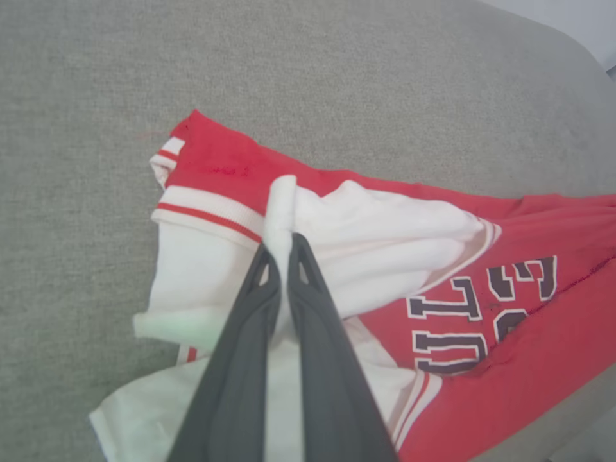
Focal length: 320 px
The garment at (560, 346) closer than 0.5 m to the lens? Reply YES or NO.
YES

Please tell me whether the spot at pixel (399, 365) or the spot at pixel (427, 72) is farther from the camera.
The spot at pixel (427, 72)

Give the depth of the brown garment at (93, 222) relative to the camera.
Brown garment not found

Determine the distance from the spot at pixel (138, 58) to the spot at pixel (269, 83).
0.083 m

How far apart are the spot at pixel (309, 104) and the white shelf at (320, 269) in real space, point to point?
Not visible

